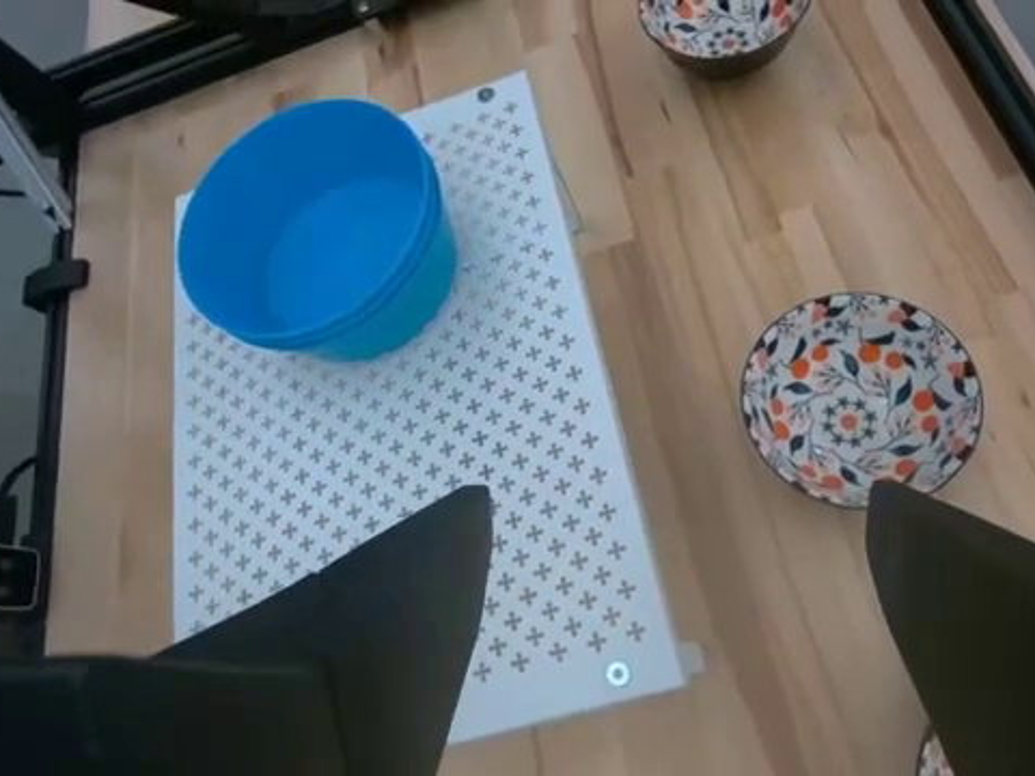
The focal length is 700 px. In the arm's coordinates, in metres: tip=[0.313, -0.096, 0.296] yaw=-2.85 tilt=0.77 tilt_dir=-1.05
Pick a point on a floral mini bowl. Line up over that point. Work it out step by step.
Floral mini bowl: pixel (861, 402)
Going straight down, the gripper lands at: (754, 631)
Error right in the picture ≈ 0.071 m
Error up in the picture ≈ 0.127 m
Picture right, in the arm's axes = (cos(yaw), sin(yaw)) = (cos(-2.85), sin(-2.85)) = (-0.958, -0.287)
Picture up, in the arm's axes = (-sin(yaw), cos(yaw)) = (0.287, -0.958)
Move = error right × picture right + error up × picture up = 0.071 × (-0.958, -0.287) + 0.127 × (0.287, -0.958) = (-0.032, -0.142) m
Goal = tip + move = (0.313, -0.096) + (-0.032, -0.142) = (0.281, -0.238) m
Length of the move = √((-0.032)² + (-0.142)²) = 0.146 m
Lined up before moving (within 0.02 m)? 0.146 ≥ 0.02, so no
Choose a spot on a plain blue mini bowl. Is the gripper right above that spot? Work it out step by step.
Plain blue mini bowl: pixel (313, 244)
Going straight down, the gripper lands at: (754, 631)
Error right in the picture ≈ -0.198 m
Error up in the picture ≈ 0.175 m
Picture right, in the arm's axes = (cos(yaw), sin(yaw)) = (cos(-2.85), sin(-2.85)) = (-0.958, -0.287)
Picture up, in the arm's axes = (-sin(yaw), cos(yaw)) = (0.287, -0.958)
Move = error right × picture right + error up × picture up = -0.198 × (-0.958, -0.287) + 0.175 × (0.287, -0.958) = (0.240, -0.111) m
Goal = tip + move = (0.313, -0.096) + (0.240, -0.111) = (0.553, -0.207) m
Length of the move = √(0.240² + (-0.111)²) = 0.264 m
Lined up (within 0.02 m)? 0.264 ≥ 0.02, so no
